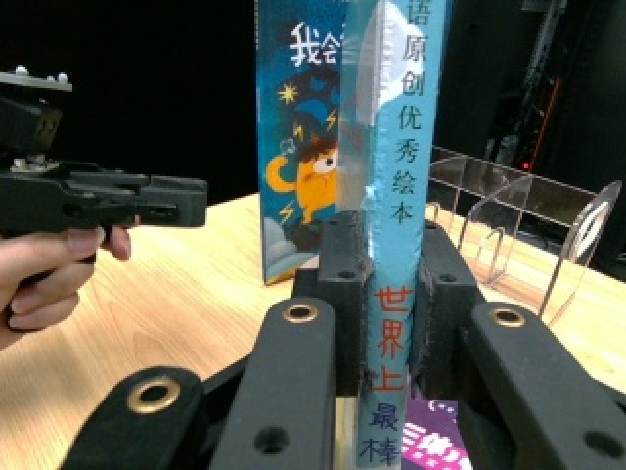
Query: what depth is the spot at pixel (x=216, y=326) at
A rough figure will do.
Result: Around 396 mm
Query: Does the spot at pixel (x=0, y=138) appear deeper in the image than the spot at pixel (x=296, y=93)? (yes/no)
Result: No
Query: Which one is less deep in the scene, the spot at pixel (x=329, y=145) or the spot at pixel (x=484, y=114)?
Result: The spot at pixel (x=329, y=145)
Query: I'd like to know the distance between the spot at pixel (x=484, y=114) and the spot at pixel (x=519, y=284). A rough figure will do.
Result: Around 1233 mm
